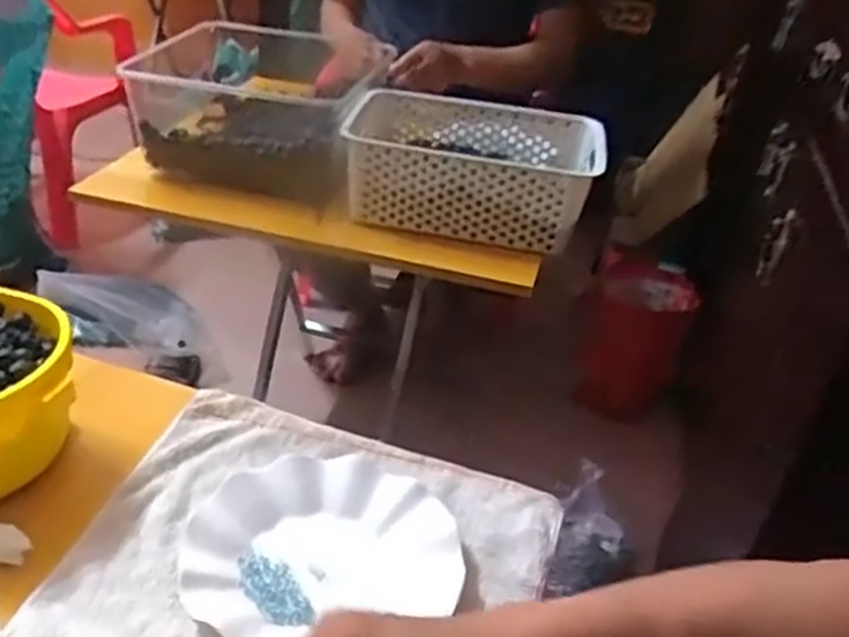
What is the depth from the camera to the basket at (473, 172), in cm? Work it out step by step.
Edge pixels: (339, 128), (605, 170)
Real size across the line of sight: about 34.0 cm
Apparent size = sqrt((605 - 339)^2 + (170 - 128)^2) = 269 px
Focal length: about 840 px
Depth = focal length * real size / apparent size = 840 * 34.0 / 269 = 106.2 cm
